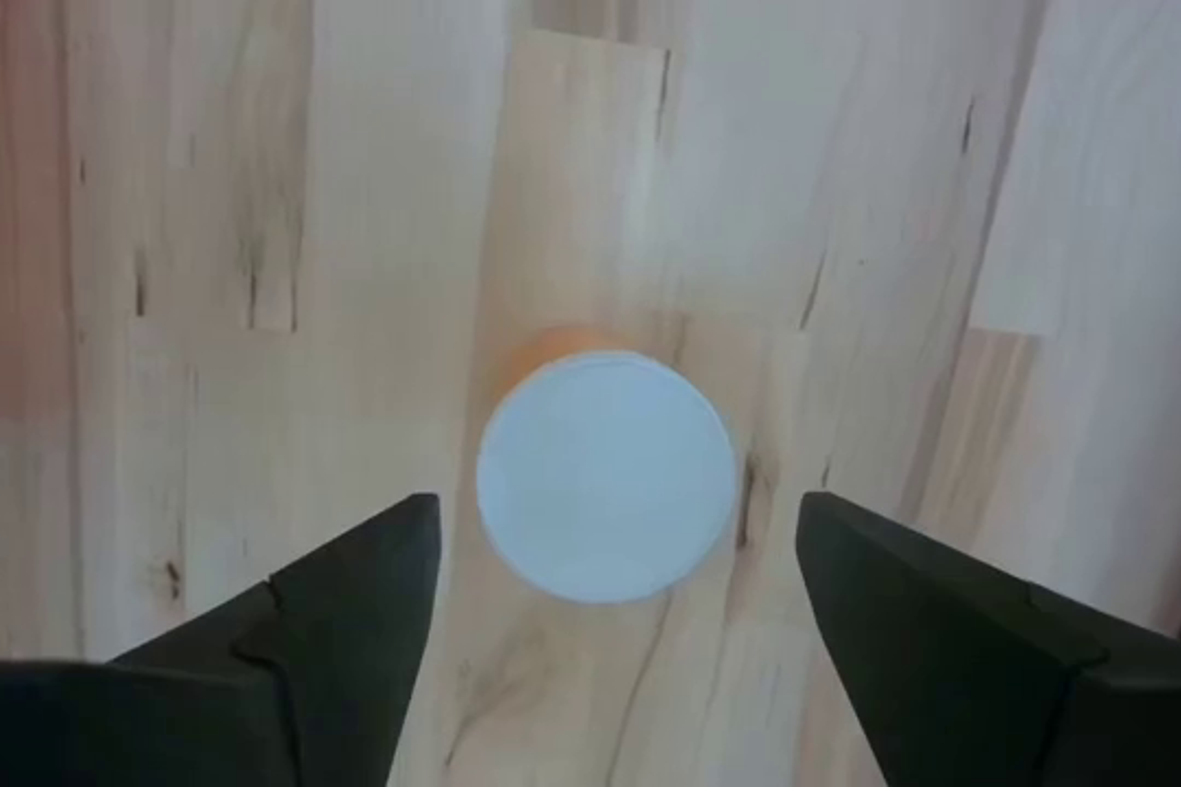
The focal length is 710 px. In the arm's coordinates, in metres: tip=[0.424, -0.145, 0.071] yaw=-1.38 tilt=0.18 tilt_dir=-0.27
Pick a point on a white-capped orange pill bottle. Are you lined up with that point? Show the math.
White-capped orange pill bottle: pixel (604, 475)
Spot straight below the gripper: (608, 492)
Error right in the picture ~ -0.001 m
Error up in the picture ~ 0.003 m
Picture right, in the arm's axes = (cos(yaw), sin(yaw)) = (cos(-1.38), sin(-1.38)) = (0.190, -0.982)
Picture up, in the arm's axes = (-sin(yaw), cos(yaw)) = (0.982, 0.190)
Move = error right * picture right + error up * picture up = -0.001 * (0.190, -0.982) + 0.003 * (0.982, 0.190) = (0.003, 0.002) m
Target = tip + move = (0.424, -0.145) + (0.003, 0.002) = (0.427, -0.143) m
Length of the move = sqrt(0.003**2 + 0.002**2) = 0.004 m
Lined up (within 0.02 m)? 0.004 < 0.02, so yes
